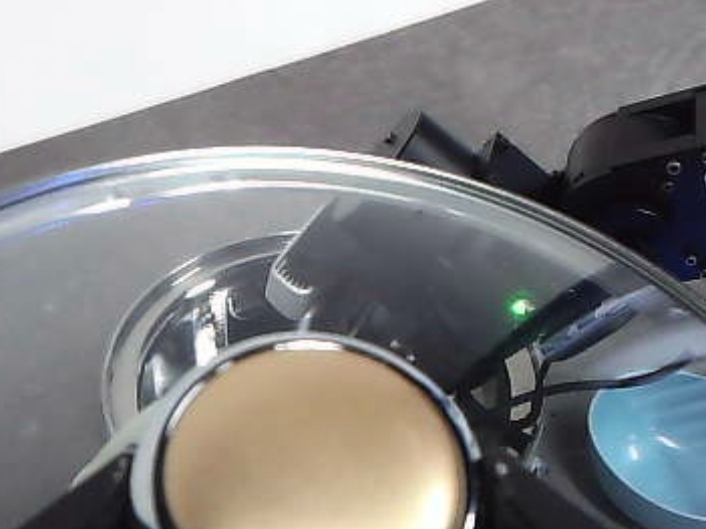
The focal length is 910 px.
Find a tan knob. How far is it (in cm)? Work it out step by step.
Pixel: (314, 475)
Endpoints: (161, 480), (464, 493)
Apparent size = √((464 − 161)² + (493 − 480)²) = 303 px
True size ≈ 3.5 cm
Distance from the camera = focal length × true size / apparent size = 910 × 3.5 / 303 = 10.5 cm
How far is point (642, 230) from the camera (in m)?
0.417
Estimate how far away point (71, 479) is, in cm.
17.7
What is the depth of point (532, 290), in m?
0.211
